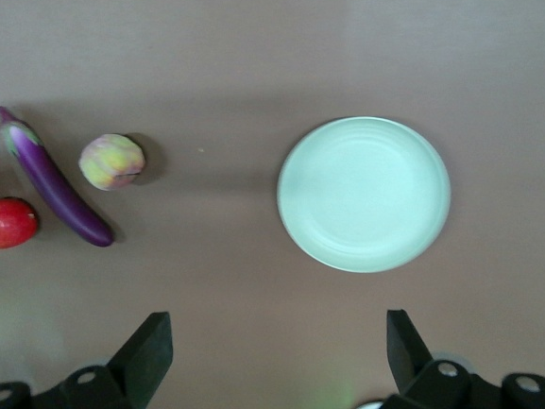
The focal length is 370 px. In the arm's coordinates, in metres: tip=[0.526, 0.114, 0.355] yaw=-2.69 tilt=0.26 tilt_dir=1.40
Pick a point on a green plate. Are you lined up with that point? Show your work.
Green plate: pixel (363, 194)
Spot straight below the gripper: (331, 146)
Gap right in the picture ≈ 0.045 m
Gap up in the picture ≈ -0.068 m
Picture right, in the arm's axes = (cos(yaw), sin(yaw)) = (cos(-2.69), sin(-2.69)) = (-0.900, -0.436)
Picture up, in the arm's axes = (-sin(yaw), cos(yaw)) = (0.436, -0.900)
Move = gap right * picture right + gap up * picture up = 0.045 * (-0.900, -0.436) + (-0.068) * (0.436, -0.900) = (-0.070, 0.042) m
Target = tip + move = (0.526, 0.114) + (-0.070, 0.042) = (0.456, 0.156) m
Distance to move = sqrt((-0.070)^2 + 0.042^2) = 0.082 m
Lined up (within 0.02 m)? 0.082 >= 0.02, so no
